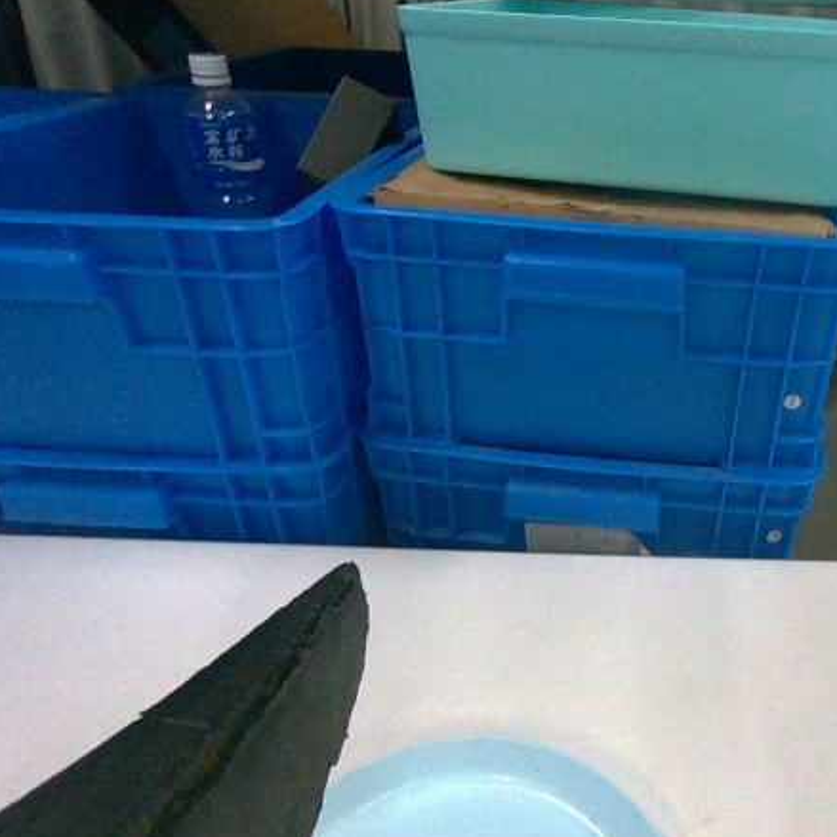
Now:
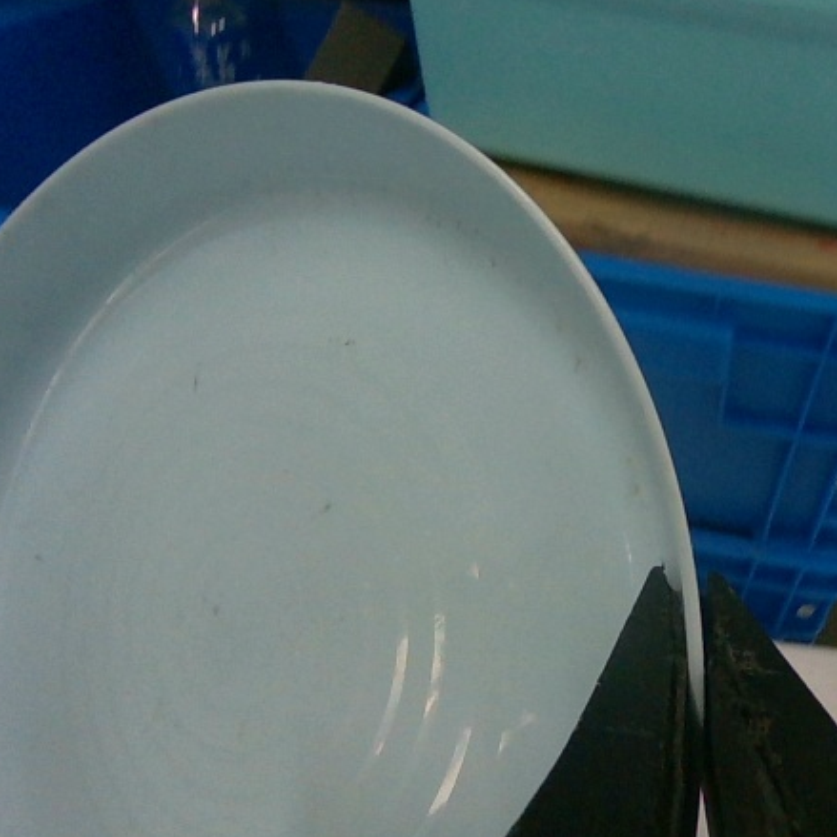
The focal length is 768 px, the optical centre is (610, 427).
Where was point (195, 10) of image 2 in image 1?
[208, 103]
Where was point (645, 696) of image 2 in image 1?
on the gripper
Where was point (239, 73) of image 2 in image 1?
[245, 152]
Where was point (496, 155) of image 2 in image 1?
[480, 172]
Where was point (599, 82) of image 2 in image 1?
[560, 103]
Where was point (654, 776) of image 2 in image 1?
on the gripper
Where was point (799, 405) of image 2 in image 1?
[743, 333]
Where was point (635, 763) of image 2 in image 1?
on the gripper
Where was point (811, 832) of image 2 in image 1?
on the gripper
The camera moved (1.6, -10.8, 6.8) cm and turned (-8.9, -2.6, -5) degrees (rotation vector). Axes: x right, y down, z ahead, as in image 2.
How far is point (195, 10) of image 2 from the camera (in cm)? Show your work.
In image 1: (208, 103)
Lens distortion: small
With the camera's turn undone = (208, 103) rotated by (8.9, 2.6, 5) degrees = (256, -75)
Shift in y = -75 - 10 = -85 px
Pixels from centre = -75 - 427 = -502 px
Depth = (focal length * move down - pixels from centre * move ahead) / shift = (768 * (-10.8) - (-502) * 6.8) / (-85) = (-8294.4 - (-3413.6)) / (-85) = -4880.8 / (-85) = 57.4 cm
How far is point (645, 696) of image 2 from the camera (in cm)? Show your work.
In image 1: it moves with the camera, so can't triangulate
Depth by eye ≈ 7.5 cm
